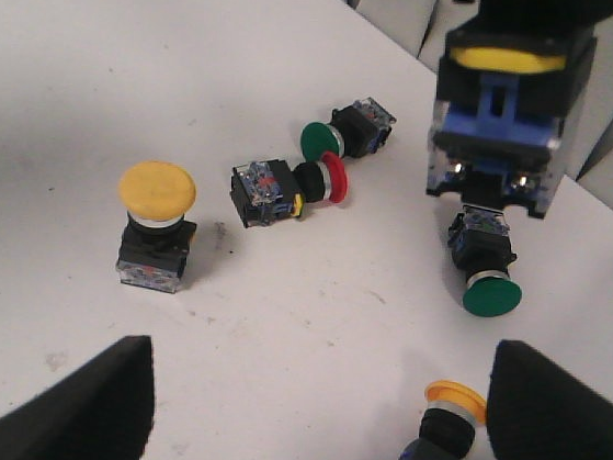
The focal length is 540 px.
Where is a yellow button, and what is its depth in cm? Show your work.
Pixel: (157, 190)
Edges: (118, 191), (195, 191)
Size in the image = 195 - 118 = 77 px
Actual size ≈ 3.7 cm
Distance = focal length × actual size / size in the image = 540 × 3.7 / 77 = 25.9 cm
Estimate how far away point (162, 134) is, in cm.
41.0
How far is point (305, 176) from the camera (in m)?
0.384
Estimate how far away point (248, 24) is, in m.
0.523
